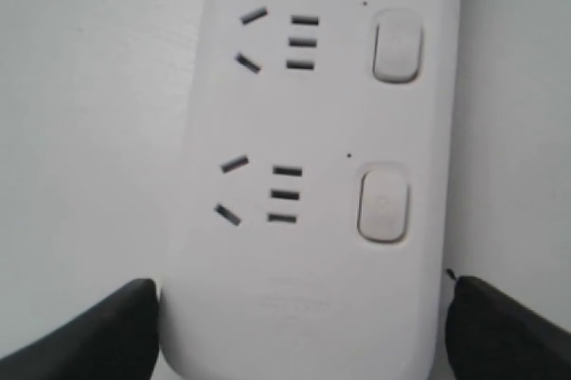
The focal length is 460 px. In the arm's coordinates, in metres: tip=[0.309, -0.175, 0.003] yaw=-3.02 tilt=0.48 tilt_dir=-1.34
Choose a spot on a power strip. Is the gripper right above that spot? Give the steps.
Power strip: at (301, 290)
Where the gripper would land: (307, 330)
Offset right in the image ≈ -0.002 m
Offset up in the image ≈ 0.010 m
Image right, in the arm's axes = (cos(yaw), sin(yaw)) = (cos(-3.02), sin(-3.02)) = (-0.993, -0.121)
Image up, in the arm's axes = (-sin(yaw), cos(yaw)) = (0.121, -0.993)
Move = offset right × image right + offset up × image up = -0.002 × (-0.993, -0.121) + 0.010 × (0.121, -0.993) = (0.003, -0.010) m
Target = tip + move = (0.309, -0.175) + (0.003, -0.010) = (0.312, -0.185) m
Distance to move = √(0.003² + (-0.010)²) = 0.010 m
Lined up (within 0.02 m)? 0.010 < 0.02, so yes
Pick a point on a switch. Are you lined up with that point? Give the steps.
Switch: at (401, 27)
Where the gripper would land: (307, 330)
Offset right in the image ≈ 0.025 m
Offset up in the image ≈ 0.080 m
Image right, in the arm's axes = (cos(yaw), sin(yaw)) = (cos(-3.02), sin(-3.02)) = (-0.993, -0.121)
Image up, in the arm's axes = (-sin(yaw), cos(yaw)) = (0.121, -0.993)
Move = offset right × image right + offset up × image up = 0.025 × (-0.993, -0.121) + 0.080 × (0.121, -0.993) = (-0.015, -0.082) m
Target = tip + move = (0.309, -0.175) + (-0.015, -0.082) = (0.294, -0.257) m
Distance to move = √((-0.015)² + (-0.082)²) = 0.083 m
Lined up (within 0.02 m)? 0.083 ≥ 0.02, so no
